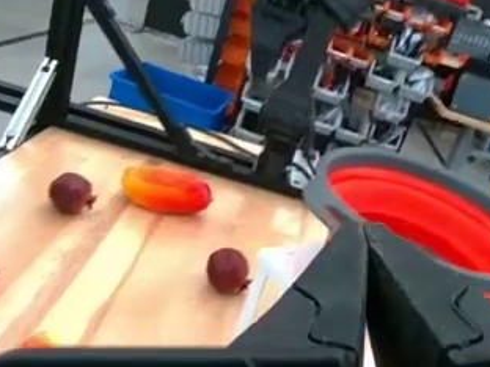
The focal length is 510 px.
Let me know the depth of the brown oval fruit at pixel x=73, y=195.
Around 600 mm
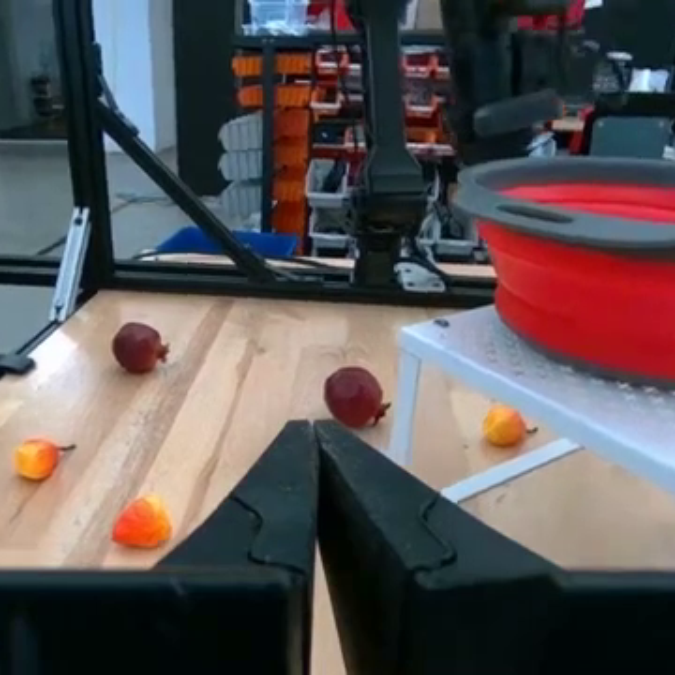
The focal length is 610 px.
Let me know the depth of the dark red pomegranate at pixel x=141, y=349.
Around 578 mm
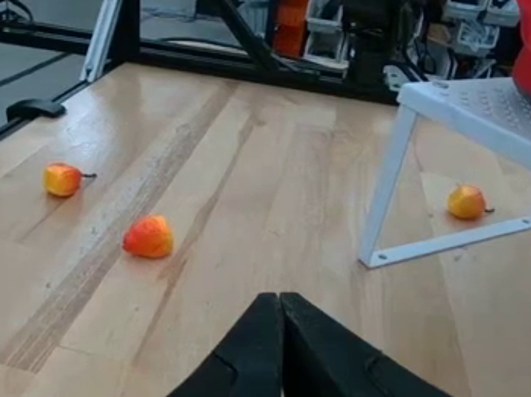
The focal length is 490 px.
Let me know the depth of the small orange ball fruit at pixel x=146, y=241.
Around 346 mm
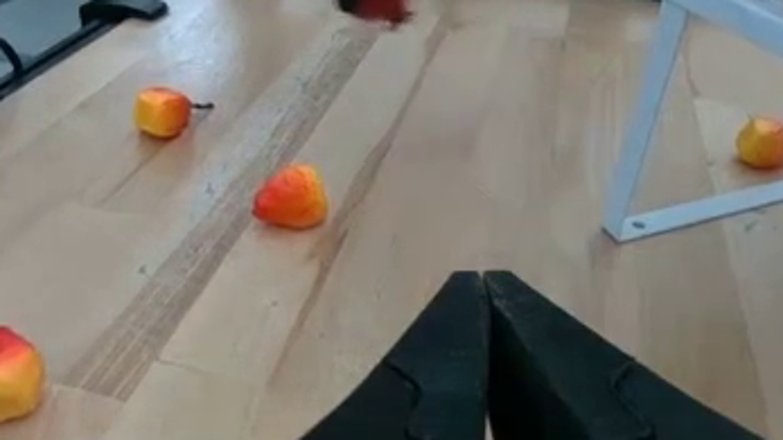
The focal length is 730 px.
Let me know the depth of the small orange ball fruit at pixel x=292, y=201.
Around 347 mm
